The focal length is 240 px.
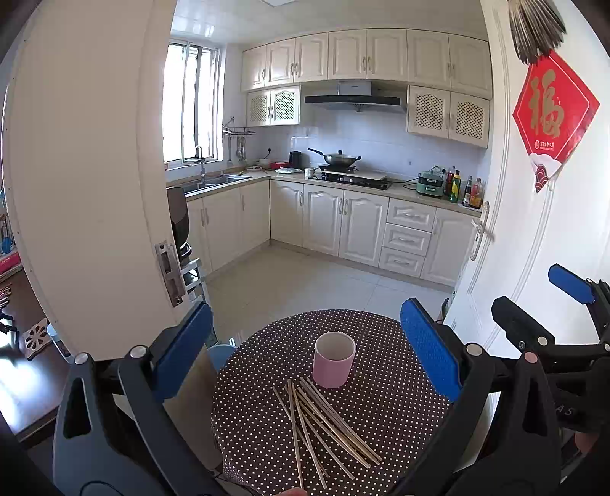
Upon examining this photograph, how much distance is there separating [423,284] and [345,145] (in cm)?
154.0

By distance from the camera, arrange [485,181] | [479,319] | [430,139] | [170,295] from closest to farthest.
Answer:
[170,295]
[479,319]
[485,181]
[430,139]

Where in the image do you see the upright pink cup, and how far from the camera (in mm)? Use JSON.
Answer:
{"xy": [334, 364], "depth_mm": 376}

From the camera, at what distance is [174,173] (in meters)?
1.871

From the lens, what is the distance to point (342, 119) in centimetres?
217.6

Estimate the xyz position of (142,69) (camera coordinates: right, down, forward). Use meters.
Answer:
(-0.241, -0.244, 0.213)

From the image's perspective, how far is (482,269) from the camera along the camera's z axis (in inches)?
26.15

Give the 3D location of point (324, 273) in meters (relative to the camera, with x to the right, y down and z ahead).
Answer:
(0.155, 0.330, 2.043)

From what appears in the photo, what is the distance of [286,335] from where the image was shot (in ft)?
1.817

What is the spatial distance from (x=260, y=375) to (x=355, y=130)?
2264 millimetres

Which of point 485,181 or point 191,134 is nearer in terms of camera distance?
point 485,181

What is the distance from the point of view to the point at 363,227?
196.7 centimetres

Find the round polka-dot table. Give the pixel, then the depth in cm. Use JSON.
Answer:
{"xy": [400, 412], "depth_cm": 34.2}

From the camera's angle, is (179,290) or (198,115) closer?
(179,290)

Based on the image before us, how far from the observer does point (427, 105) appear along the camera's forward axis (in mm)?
1543

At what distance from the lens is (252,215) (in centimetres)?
218.5

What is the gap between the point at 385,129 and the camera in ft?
6.579

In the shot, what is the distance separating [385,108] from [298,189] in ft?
3.600

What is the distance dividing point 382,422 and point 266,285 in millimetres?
1581
